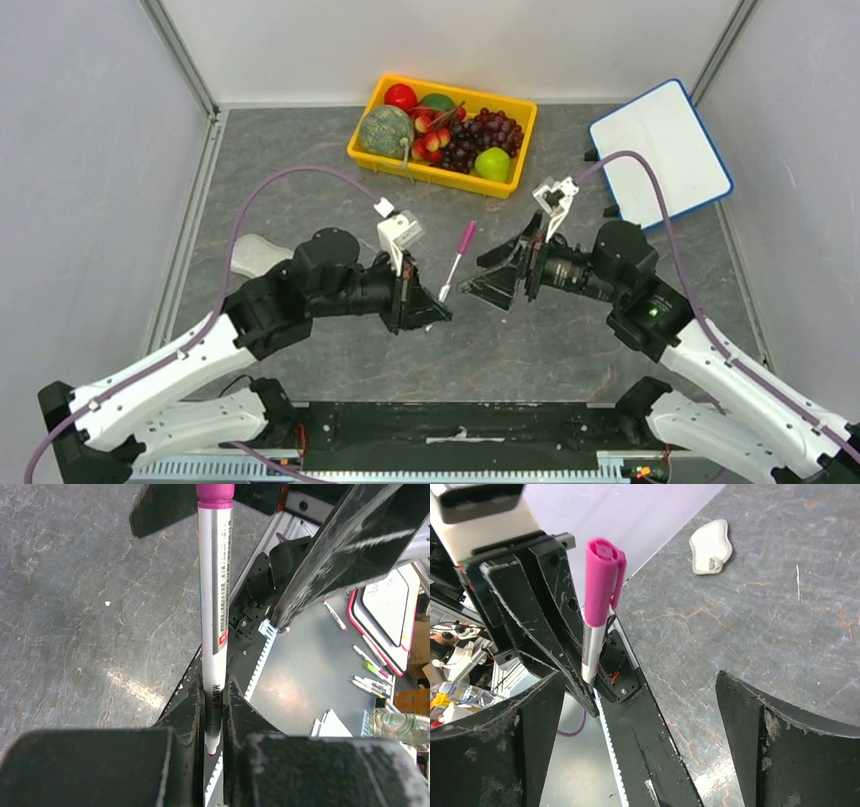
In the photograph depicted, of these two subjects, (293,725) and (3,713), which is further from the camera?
(293,725)

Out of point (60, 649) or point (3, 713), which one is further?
point (60, 649)

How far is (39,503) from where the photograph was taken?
0.346 metres

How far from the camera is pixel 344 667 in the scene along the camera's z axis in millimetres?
653

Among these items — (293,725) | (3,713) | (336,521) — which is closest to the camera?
(336,521)

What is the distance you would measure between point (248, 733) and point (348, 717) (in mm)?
640

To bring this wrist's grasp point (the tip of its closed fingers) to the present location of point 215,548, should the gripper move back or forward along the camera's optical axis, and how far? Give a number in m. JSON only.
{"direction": "back", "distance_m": 0.067}

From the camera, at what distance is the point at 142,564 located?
16.16 inches

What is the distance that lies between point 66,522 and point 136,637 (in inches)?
7.22

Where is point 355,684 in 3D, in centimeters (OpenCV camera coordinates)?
(34.6, 9.8, 66.4)

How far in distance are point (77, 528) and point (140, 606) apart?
0.138 metres

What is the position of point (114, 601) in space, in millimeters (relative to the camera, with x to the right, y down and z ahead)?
(-149, -64, 374)

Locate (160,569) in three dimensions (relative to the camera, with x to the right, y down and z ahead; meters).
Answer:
(-0.096, -0.125, 0.427)

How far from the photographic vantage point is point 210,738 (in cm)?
12.8

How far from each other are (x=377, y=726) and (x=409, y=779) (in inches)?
27.49

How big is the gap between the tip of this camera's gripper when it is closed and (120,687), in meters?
0.245

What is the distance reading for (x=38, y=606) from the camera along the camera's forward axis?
0.321m

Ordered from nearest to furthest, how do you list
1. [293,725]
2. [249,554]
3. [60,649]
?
[60,649] < [293,725] < [249,554]

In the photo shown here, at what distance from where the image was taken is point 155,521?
0.477ft

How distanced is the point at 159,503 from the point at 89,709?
0.907 feet

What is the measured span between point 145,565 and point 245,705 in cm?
36.9

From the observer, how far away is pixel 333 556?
10.0 centimetres

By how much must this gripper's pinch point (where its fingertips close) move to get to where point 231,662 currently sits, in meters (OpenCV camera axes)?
(0.024, 0.009, 0.313)

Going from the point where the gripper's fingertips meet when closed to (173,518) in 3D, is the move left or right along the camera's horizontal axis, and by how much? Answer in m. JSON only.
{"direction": "left", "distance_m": 0.025}

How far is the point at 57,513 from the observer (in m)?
0.356

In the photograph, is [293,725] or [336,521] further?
[293,725]

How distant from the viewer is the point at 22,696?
29.4 centimetres
